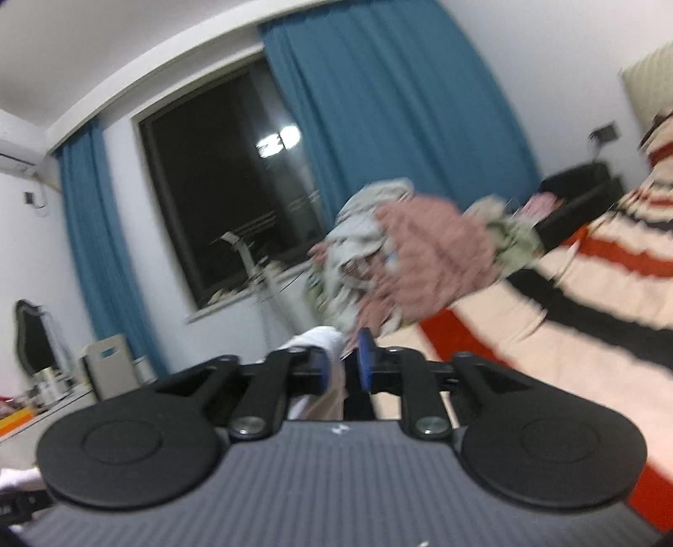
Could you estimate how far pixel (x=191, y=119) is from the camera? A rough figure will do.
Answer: About 6 ft
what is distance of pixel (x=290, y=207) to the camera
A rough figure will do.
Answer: About 6 ft
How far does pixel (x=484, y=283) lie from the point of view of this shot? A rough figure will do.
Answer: About 4 ft
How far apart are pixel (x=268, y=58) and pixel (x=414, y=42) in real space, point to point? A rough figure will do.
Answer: About 3 ft
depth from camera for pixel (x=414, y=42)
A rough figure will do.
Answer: About 6 ft
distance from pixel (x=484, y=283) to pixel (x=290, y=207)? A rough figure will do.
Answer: About 4 ft
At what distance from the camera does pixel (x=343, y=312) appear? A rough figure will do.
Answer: About 4 ft
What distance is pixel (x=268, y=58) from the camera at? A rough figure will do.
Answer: About 6 ft
